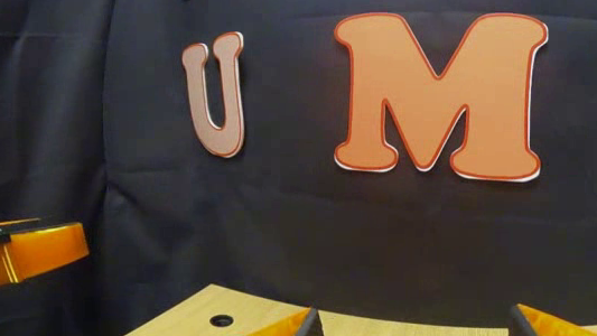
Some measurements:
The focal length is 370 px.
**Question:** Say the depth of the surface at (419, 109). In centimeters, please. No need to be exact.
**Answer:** 54

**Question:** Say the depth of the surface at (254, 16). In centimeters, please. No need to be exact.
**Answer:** 66

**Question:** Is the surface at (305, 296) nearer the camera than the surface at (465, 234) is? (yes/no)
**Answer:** no

